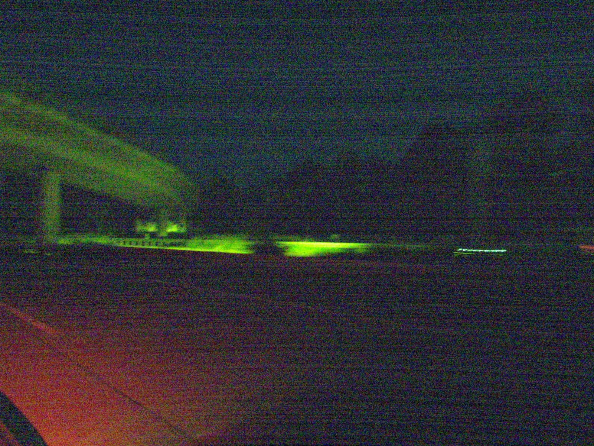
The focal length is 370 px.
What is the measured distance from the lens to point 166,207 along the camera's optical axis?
48387 millimetres

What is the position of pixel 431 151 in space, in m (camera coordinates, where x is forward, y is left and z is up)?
(59.81, -21.78, 11.16)

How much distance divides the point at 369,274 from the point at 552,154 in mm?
89150

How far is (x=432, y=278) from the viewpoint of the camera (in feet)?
20.9

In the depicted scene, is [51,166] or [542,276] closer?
[542,276]

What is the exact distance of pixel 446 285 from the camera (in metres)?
6.43

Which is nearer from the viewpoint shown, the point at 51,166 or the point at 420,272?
the point at 420,272

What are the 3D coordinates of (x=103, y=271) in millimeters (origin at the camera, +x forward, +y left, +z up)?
(12851, 6676, -1618)

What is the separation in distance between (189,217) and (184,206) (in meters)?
17.5

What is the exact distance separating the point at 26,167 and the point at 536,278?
27086 mm

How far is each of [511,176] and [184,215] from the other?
171ft

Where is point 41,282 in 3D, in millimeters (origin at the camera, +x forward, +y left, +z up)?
(10421, 7173, -1612)

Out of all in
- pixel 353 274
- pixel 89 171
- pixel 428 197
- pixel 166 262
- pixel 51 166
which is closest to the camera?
pixel 353 274

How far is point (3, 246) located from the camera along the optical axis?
1027 inches

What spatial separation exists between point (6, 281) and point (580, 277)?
1335 cm

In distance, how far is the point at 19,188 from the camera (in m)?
57.6

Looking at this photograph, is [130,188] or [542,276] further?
[130,188]

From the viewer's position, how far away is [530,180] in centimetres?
6645

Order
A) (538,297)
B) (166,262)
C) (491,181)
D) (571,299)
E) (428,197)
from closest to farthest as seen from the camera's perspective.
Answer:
(571,299) < (538,297) < (166,262) < (491,181) < (428,197)

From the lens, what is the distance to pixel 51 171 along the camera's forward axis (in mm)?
23080

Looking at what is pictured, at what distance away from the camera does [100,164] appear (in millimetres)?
24740

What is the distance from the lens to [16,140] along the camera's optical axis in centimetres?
1834

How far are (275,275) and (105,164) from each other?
21.4 metres
